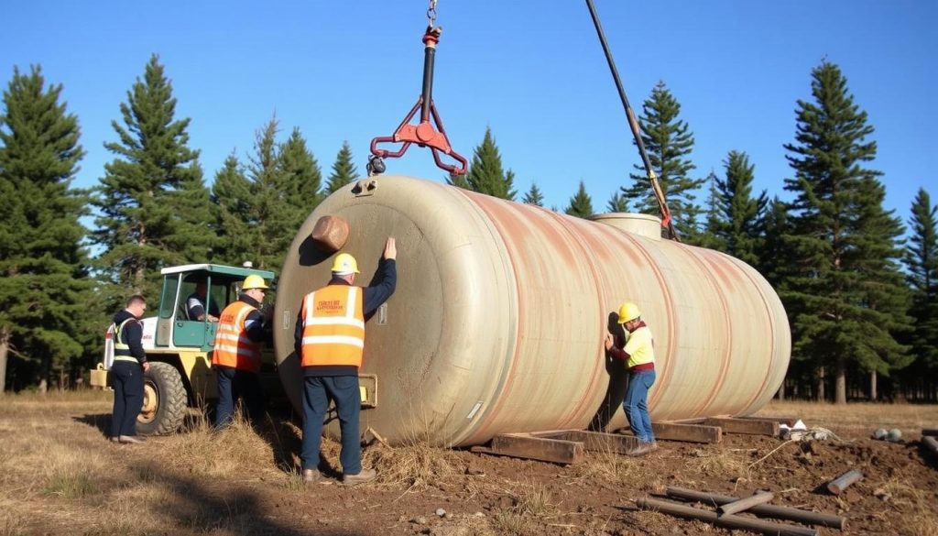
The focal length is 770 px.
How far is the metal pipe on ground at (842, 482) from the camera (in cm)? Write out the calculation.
Edge pixels: (828, 491), (861, 472)
Actual span ≈ 34.7 cm
Span in the image = √((861 - 828)² + (491 - 472)²) = 38 px
Depth = focal length × actual span / span in the image = 770 × 34.7 / 38 = 703.1 cm
